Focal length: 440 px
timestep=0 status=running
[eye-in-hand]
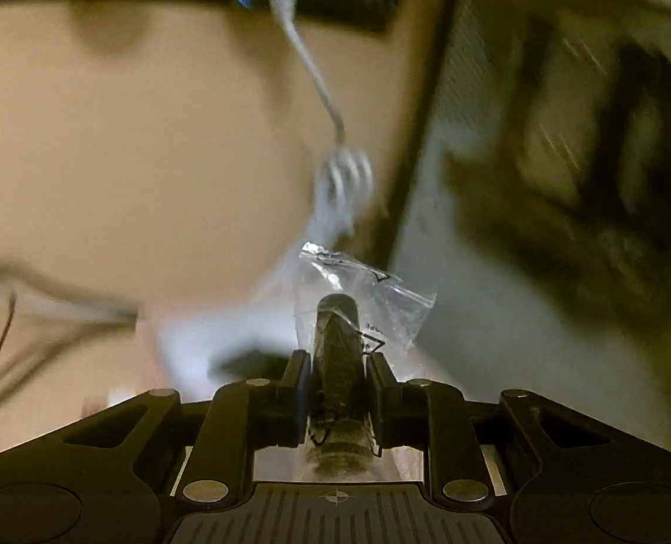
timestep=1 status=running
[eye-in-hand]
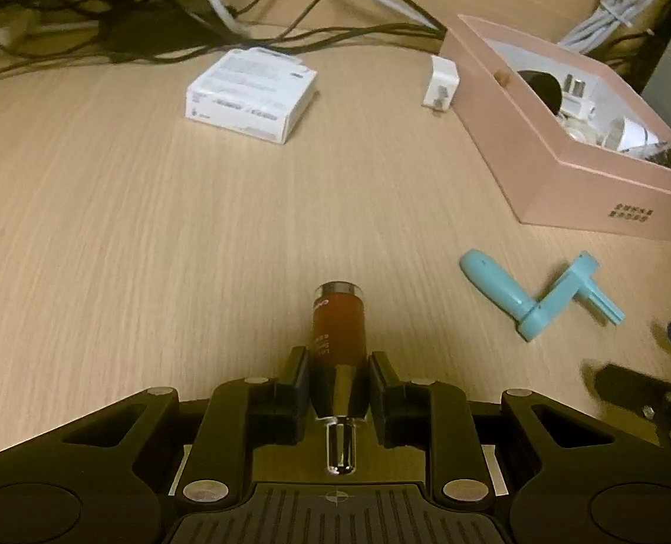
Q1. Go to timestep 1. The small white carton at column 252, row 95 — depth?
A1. About 0.248 m.

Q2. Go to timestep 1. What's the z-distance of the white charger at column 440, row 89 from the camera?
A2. Close to 0.302 m.

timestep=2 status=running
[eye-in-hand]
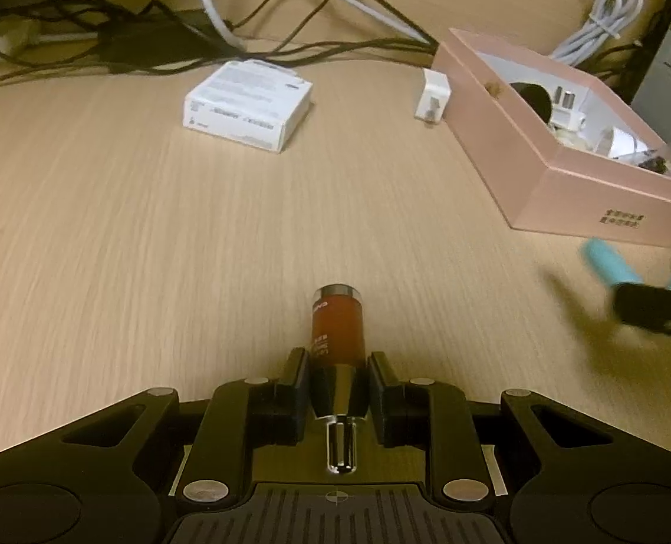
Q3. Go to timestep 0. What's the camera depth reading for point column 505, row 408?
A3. It's about 0.088 m away.

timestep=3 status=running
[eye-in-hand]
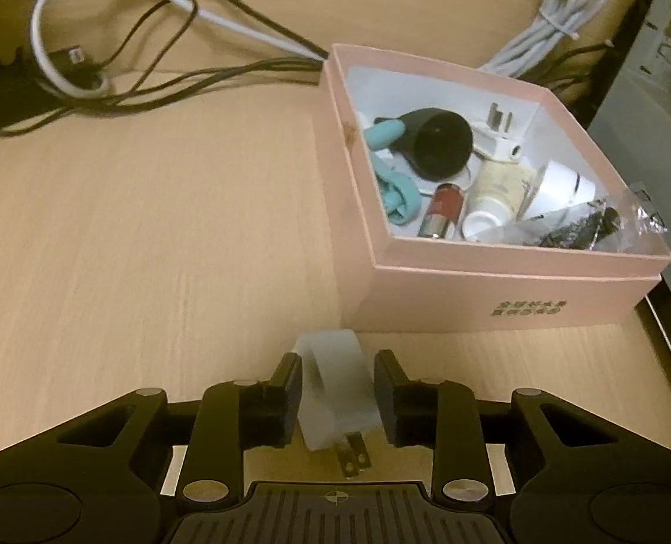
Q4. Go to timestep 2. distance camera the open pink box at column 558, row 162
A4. The depth is 0.231 m.

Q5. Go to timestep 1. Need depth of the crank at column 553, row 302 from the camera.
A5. 0.200 m, roughly.

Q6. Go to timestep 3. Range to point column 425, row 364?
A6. Estimated at 0.213 m.

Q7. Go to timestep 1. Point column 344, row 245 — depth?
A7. It's 0.217 m away.

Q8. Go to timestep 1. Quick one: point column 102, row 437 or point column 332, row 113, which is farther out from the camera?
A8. Point column 332, row 113 lies farther out.

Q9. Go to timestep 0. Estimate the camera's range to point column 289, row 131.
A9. Roughly 0.385 m.

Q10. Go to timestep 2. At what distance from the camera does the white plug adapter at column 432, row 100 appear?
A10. Maybe 0.311 m.

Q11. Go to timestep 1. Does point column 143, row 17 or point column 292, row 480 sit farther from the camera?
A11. Point column 143, row 17 is more distant.

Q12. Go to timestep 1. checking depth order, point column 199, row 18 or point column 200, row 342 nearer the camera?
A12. Point column 200, row 342 is closer to the camera.

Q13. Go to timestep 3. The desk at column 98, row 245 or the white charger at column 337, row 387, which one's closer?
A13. the white charger

